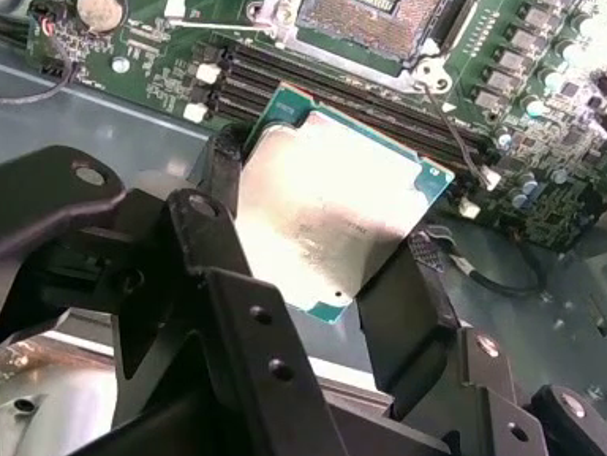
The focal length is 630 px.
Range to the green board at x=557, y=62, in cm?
About 30.0 centimeters
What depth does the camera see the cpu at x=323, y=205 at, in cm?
About 14.8 centimeters
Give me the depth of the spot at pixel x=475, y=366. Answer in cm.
About 11.6 centimeters
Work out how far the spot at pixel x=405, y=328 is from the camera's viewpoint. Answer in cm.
About 14.0 centimeters
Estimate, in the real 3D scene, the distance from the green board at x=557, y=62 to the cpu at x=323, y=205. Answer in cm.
About 20.3 centimeters
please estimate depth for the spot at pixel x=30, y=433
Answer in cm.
About 39.3 centimeters
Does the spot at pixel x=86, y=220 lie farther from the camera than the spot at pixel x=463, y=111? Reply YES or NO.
NO
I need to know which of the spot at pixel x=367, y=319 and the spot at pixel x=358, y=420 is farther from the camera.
The spot at pixel x=367, y=319
